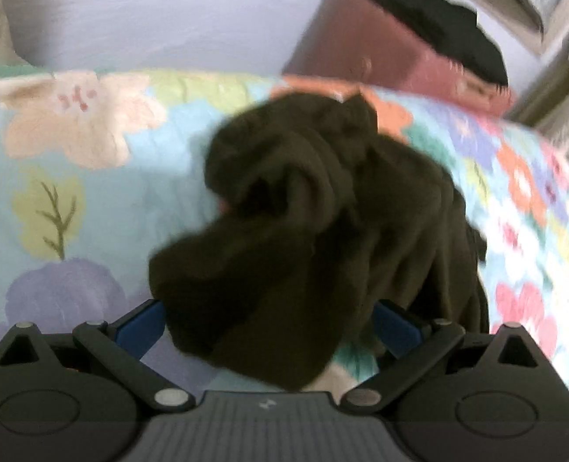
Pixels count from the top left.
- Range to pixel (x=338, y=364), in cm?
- 21 centimeters
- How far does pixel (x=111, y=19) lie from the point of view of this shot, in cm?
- 45 centimeters
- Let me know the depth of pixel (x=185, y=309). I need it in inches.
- 6 inches
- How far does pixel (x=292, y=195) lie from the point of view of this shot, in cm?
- 15 centimeters
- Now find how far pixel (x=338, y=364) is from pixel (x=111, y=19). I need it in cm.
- 65 centimeters
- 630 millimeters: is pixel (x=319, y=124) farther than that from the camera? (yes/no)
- no
